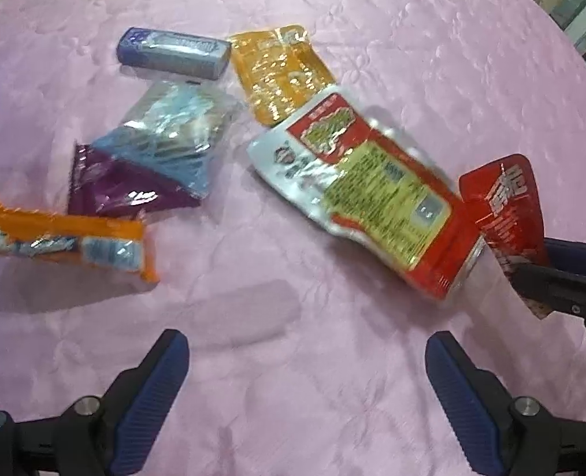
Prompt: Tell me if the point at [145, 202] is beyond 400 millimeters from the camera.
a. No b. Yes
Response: a.

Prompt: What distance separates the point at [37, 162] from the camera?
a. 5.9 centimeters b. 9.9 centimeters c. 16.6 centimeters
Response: c.

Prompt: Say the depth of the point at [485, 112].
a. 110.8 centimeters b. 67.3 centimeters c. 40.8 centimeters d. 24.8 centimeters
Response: d.

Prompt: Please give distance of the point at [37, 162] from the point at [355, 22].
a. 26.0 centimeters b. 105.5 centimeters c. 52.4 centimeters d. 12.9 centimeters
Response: a.

